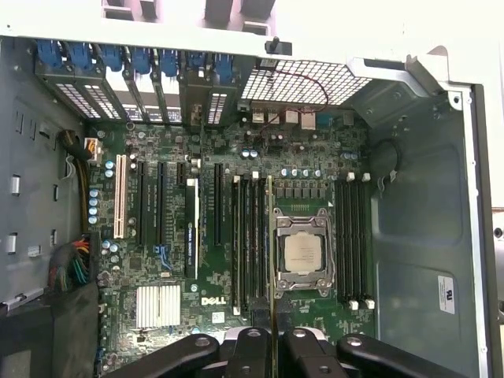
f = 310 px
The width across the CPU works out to 4.5 cm.
